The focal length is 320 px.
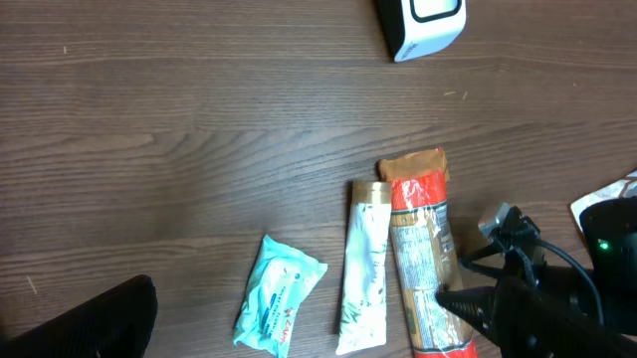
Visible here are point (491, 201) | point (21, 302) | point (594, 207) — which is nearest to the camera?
point (594, 207)

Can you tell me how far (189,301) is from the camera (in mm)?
372

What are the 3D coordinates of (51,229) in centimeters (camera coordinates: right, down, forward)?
(-28.9, 5.3, 34.4)

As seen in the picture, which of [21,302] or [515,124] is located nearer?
[21,302]

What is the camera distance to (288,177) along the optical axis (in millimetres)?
403

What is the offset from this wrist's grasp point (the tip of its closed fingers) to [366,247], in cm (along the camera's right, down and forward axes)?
(5.7, 4.6, 28.9)

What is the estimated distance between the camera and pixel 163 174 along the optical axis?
371 millimetres

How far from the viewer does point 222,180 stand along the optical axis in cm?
38.5

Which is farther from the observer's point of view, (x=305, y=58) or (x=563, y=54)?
(x=563, y=54)

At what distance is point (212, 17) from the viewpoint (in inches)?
15.39

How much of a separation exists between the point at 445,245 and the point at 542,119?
26.8 centimetres

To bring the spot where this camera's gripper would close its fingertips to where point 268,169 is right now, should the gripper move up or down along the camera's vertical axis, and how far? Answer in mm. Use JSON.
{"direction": "up", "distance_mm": 47}

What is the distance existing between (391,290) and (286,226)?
0.166 metres

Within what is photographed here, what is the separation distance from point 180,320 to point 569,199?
579 mm

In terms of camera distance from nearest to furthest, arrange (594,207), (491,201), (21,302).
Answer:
(594,207)
(21,302)
(491,201)

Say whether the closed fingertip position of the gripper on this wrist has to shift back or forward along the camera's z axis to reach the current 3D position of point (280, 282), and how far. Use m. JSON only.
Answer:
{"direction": "forward", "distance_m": 0.274}

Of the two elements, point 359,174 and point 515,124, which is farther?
point 515,124

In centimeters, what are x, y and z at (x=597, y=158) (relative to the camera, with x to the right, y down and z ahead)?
(44.6, -3.4, 51.3)

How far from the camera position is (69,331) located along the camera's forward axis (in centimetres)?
6.3

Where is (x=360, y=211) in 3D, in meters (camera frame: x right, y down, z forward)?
(0.049, 0.037, 0.387)

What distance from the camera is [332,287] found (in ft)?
1.344

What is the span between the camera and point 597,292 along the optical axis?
0.287 meters

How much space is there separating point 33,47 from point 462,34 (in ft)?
1.761

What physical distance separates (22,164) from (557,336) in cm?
46.0

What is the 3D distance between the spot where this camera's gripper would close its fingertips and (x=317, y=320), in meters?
0.340

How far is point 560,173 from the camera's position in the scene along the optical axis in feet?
1.628

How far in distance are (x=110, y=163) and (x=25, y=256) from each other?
127 millimetres
